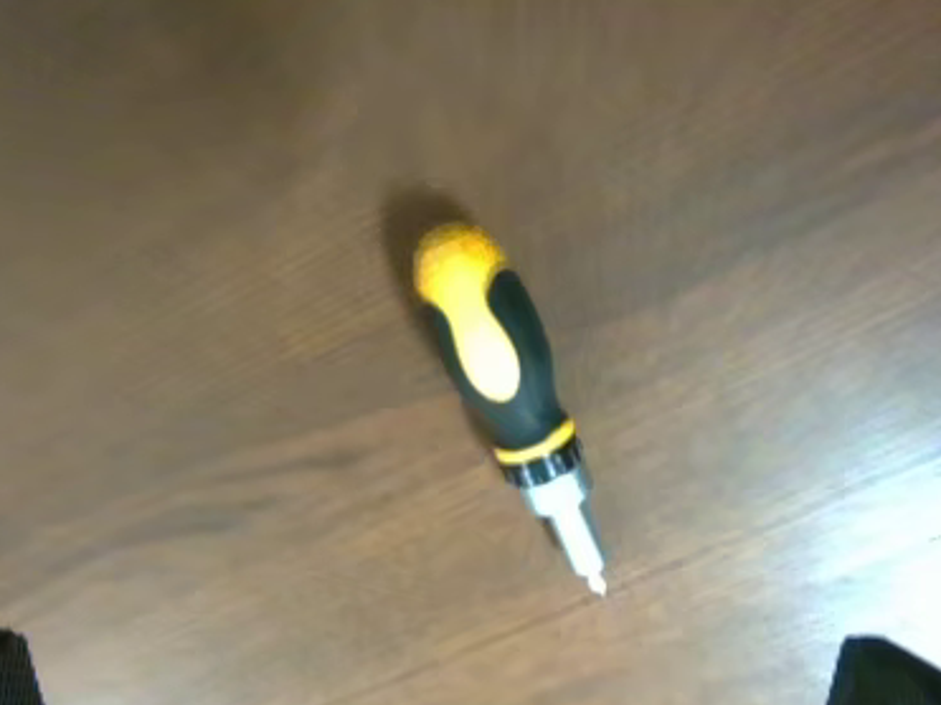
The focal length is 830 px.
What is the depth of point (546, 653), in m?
0.271
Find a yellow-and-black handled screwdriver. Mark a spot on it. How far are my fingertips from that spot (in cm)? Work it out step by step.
Where the fingertips would meet: at (429, 677), depth ≈ 9.5 cm
Yellow-and-black handled screwdriver: at (470, 287), depth ≈ 22.0 cm
Ahead = object depth - fingertip depth = 22.0 - 9.5 = 12.5 cm
Right of the fingertips ≈ 1.1 cm
Down from the fingertips ≈ -5.8 cm
Distance = √(ahead² + right² + down²) = √(12.5² + 1.1² + (-5.8)²) = 13.8 cm
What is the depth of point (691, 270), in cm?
24.0
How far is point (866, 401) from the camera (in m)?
0.240
